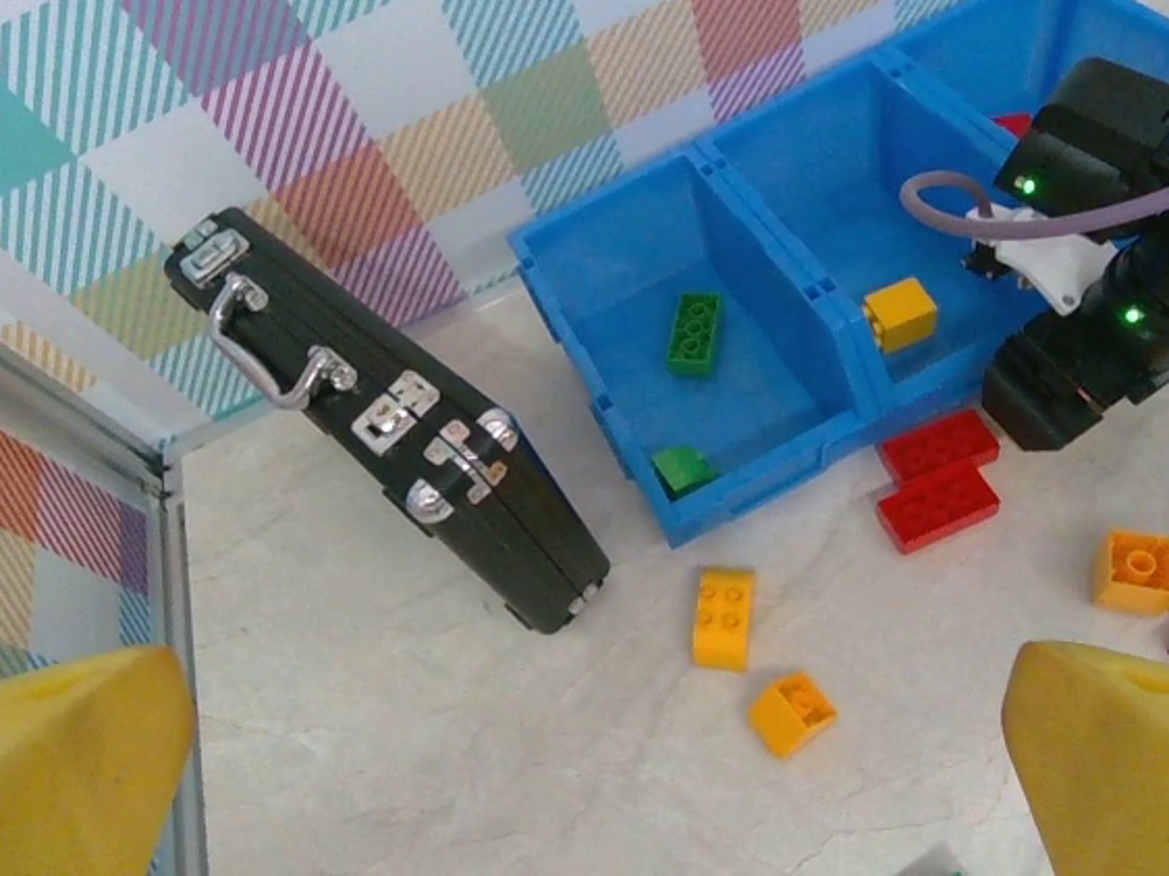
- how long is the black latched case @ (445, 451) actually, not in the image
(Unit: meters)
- About 0.339m, I think.
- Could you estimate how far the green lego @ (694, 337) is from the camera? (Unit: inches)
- About 23.9in from the camera.
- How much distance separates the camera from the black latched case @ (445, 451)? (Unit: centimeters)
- The black latched case @ (445, 451) sits about 37.2cm away.
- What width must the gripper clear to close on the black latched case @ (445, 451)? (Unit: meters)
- 0.061m
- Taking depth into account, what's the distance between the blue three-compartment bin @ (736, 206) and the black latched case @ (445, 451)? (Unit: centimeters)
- It comes to 28.3cm.
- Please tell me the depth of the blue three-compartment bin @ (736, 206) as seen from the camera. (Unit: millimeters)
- Roughly 548mm from the viewpoint.
